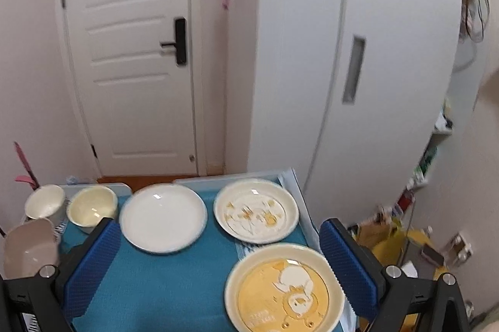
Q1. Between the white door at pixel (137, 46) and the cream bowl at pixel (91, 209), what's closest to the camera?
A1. The cream bowl

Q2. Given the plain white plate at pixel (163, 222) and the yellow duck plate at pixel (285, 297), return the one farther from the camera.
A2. The plain white plate

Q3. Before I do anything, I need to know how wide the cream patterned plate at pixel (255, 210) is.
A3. 19.1 cm

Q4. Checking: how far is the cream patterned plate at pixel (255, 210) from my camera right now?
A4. 51.7 cm

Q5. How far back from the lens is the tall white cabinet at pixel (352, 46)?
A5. 50.8 cm

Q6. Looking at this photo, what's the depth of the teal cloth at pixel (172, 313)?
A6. 33.7 cm

